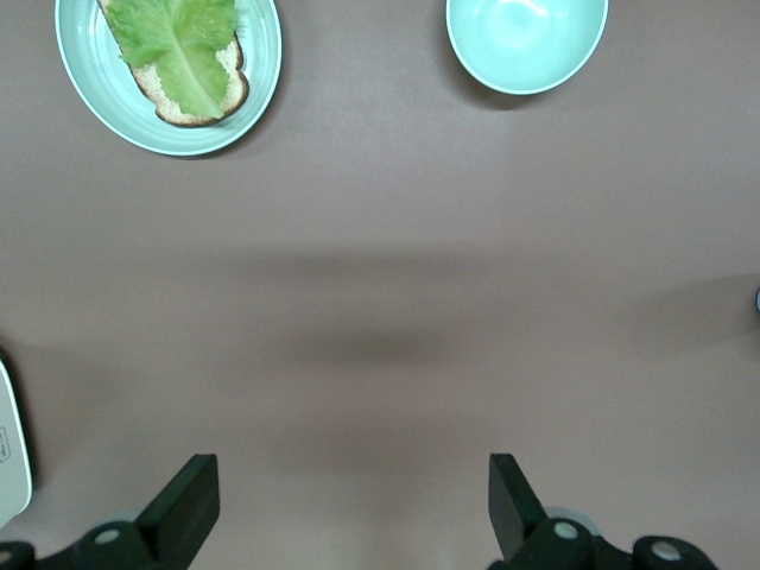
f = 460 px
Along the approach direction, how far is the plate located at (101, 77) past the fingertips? Approx. 28.4 centimetres.
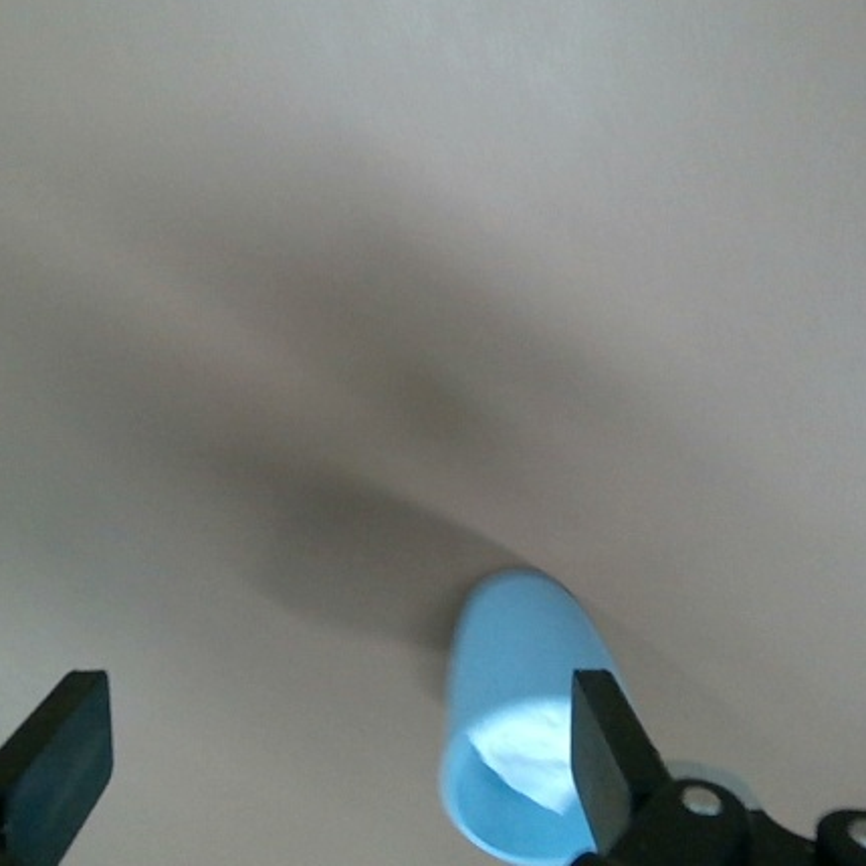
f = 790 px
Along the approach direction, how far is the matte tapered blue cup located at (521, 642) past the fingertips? Approx. 13.8 centimetres.
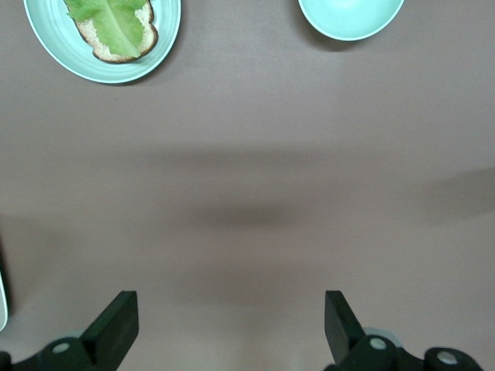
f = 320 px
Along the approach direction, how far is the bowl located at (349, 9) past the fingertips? Approx. 27.4 centimetres.
